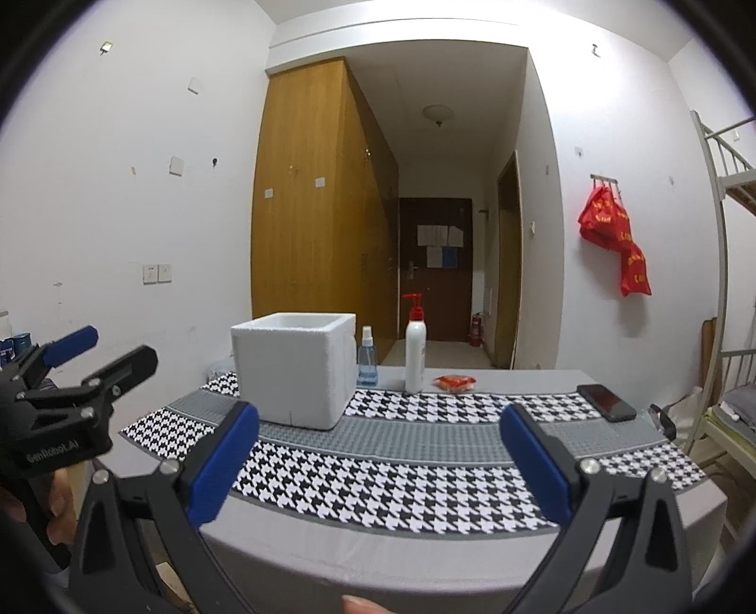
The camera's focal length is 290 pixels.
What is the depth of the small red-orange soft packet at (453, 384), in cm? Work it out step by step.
Real size ≈ 8.9 cm
Edge pixels: (433, 384), (475, 384)
Size in the image = 475 − 433 = 42 px
Distance from the camera = focal length × real size ÷ size in the image = 290 × 8.9 ÷ 42 = 61.5 cm
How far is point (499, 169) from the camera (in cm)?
253.4
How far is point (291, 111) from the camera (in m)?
1.499
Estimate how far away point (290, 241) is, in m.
1.642
